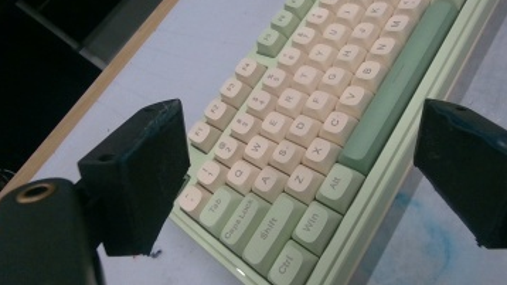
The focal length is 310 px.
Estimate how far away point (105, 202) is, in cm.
7.0
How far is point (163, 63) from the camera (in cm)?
35.7
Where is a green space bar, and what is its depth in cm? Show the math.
Location: (364, 146)
Edge pixels: (385, 77), (412, 93)
Span in pixels = √((412 - 385)² + (93 - 77)²) = 31 px
Real span ≈ 1.7 cm
Depth = focal length · real span / span in pixels = 310 · 1.7 / 31 = 17.0 cm
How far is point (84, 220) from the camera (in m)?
0.061
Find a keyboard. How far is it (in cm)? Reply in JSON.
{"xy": [302, 135], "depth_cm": 17.9}
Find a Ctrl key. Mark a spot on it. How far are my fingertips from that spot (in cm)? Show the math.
Where the fingertips would meet: pixel (299, 124), depth ≈ 10.8 cm
Ctrl key: pixel (293, 267), depth ≈ 14.5 cm
Forward = object depth - fingertip depth = 14.5 - 10.8 = 3.7 cm
Right of the fingertips ≈ -0.1 cm
Down from the fingertips ≈ 6.6 cm
Distance = √(forward² + right² + down²) = √(3.7² + (-0.1)² + 6.6²) = 7.6 cm
